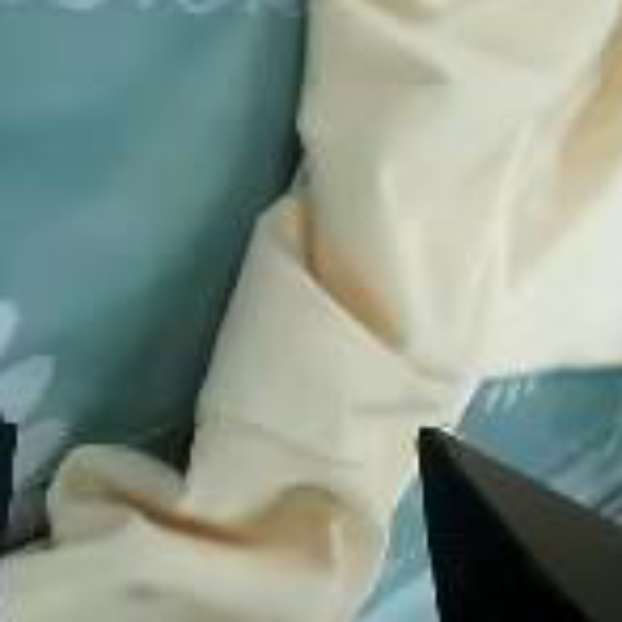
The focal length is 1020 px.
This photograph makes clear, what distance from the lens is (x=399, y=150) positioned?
10.05 inches

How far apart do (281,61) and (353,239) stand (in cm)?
4.9

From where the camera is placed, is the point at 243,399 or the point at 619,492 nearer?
the point at 243,399

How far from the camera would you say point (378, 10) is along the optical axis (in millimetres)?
252

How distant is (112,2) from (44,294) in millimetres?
65

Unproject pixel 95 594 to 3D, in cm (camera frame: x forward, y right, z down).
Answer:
(24.7, -5.3, 7.0)

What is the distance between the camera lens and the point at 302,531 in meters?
0.273

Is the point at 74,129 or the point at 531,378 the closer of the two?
the point at 74,129

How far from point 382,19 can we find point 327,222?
0.171ft

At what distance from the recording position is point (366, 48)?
0.833 feet

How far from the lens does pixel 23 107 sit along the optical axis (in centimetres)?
20.4

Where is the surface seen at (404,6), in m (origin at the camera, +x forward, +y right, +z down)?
(0.252, 0.023, -0.075)

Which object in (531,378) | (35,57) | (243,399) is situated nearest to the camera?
(35,57)

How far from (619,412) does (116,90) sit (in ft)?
1.387

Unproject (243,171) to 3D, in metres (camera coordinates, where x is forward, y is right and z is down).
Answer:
(0.263, -0.018, -0.036)

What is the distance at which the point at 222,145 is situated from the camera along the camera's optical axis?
0.253m

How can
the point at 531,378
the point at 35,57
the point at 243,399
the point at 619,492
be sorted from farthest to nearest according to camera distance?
the point at 619,492, the point at 531,378, the point at 243,399, the point at 35,57

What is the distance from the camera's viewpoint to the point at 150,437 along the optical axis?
0.876ft

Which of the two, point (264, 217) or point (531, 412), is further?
point (531, 412)

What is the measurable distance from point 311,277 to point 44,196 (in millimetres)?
77

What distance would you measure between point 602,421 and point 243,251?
1.104 feet

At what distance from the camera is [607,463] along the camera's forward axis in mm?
588

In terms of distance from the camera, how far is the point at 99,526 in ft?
0.801
